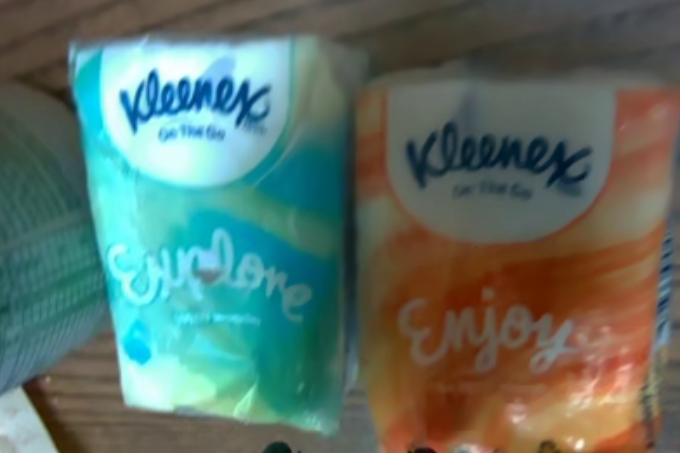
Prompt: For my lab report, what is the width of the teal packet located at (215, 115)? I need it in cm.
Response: 5 cm.

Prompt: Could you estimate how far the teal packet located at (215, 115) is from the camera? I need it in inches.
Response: 4 in.

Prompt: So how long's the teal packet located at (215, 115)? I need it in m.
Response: 0.07 m.

